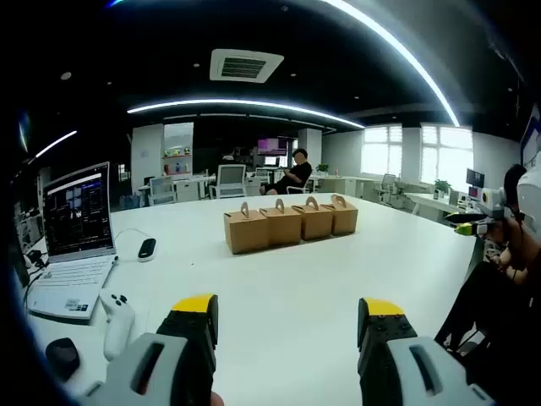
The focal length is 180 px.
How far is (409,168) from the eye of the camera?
383.8 centimetres

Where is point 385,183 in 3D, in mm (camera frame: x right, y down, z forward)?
(2839, -957, 4326)

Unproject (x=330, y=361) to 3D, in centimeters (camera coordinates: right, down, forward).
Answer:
(5.7, 17.4, 15.8)

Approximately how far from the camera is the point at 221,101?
10.101ft

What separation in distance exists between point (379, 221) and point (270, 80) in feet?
9.973

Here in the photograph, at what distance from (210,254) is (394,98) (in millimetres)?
4101

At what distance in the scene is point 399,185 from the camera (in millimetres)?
4106

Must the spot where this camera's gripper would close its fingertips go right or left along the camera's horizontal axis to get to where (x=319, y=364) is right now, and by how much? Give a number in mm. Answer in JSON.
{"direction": "right", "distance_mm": 45}

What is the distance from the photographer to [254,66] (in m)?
1.780

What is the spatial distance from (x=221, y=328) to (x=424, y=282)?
0.406m

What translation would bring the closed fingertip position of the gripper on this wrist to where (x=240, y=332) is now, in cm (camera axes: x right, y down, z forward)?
(-5.7, 10.7, 7.9)

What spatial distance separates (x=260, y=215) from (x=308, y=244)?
0.510 ft

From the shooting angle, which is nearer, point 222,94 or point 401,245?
point 401,245

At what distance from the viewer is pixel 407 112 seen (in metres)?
2.828

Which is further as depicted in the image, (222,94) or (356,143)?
(356,143)

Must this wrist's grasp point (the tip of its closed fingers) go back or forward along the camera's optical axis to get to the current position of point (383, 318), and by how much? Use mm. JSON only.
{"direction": "back", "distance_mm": 52}

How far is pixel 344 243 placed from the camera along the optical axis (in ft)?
1.632

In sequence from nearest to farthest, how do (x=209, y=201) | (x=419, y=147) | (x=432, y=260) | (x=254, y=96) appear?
(x=432, y=260)
(x=209, y=201)
(x=254, y=96)
(x=419, y=147)

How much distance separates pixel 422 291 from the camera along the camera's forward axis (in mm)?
257

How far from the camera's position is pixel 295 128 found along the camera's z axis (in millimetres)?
6040

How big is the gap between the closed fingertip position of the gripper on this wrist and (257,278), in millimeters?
224

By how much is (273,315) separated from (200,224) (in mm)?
503

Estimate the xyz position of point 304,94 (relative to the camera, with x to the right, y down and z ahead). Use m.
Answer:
(0.438, -2.571, 3.068)

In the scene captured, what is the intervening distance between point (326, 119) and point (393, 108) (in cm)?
240.1

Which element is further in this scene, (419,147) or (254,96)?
(419,147)

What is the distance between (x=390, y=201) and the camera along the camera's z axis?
4296 millimetres

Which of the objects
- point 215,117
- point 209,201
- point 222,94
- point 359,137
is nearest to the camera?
point 209,201
